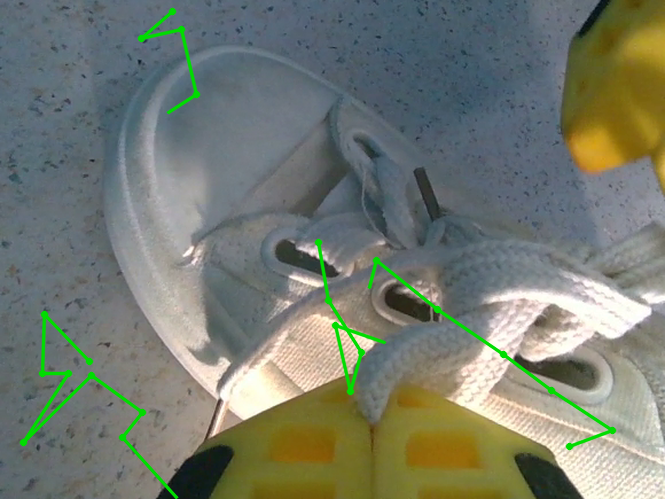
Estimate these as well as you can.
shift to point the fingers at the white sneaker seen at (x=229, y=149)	0.038m left, then 0.041m up
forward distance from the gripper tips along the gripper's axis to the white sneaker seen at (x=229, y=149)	0.048m
